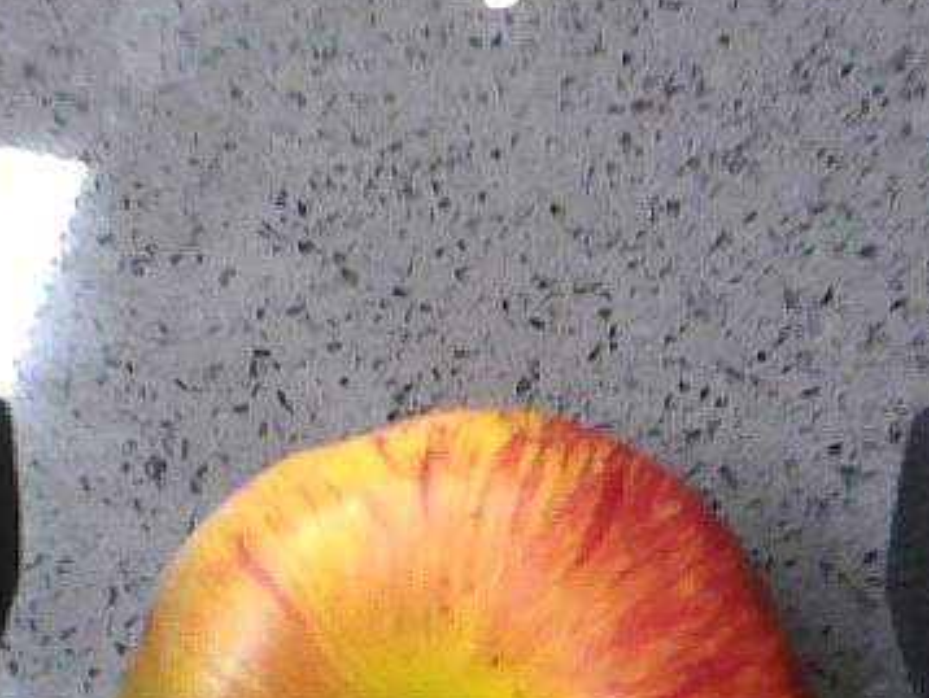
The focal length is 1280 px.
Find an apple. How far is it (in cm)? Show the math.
Pixel: (473, 624)
Edges: (146, 624), (777, 624)
Size in pixels = 777 − 146 = 631 px
True size ≈ 5.8 cm
Distance = focal length × true size ÷ size in pixels = 1280 × 5.8 ÷ 631 = 11.8 cm
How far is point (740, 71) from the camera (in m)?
0.20
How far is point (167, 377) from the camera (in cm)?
18.8
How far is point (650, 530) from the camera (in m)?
0.12
